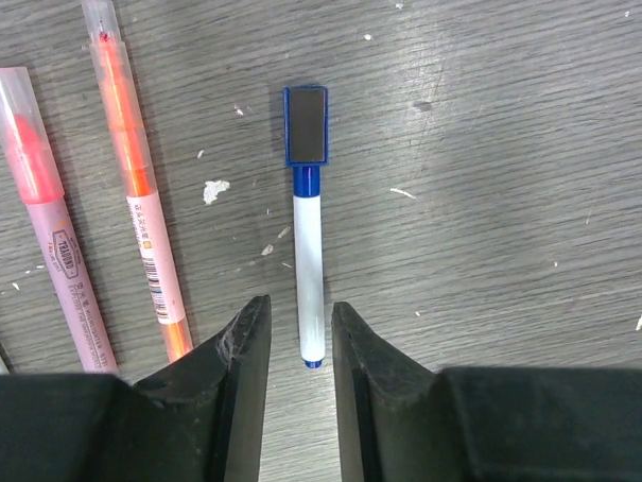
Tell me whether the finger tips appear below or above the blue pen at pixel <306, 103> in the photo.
Below

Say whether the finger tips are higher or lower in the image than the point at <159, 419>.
Higher

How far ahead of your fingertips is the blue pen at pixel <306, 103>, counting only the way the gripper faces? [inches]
Approximately 1.1 in

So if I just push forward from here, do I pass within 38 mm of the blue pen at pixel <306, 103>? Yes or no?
No

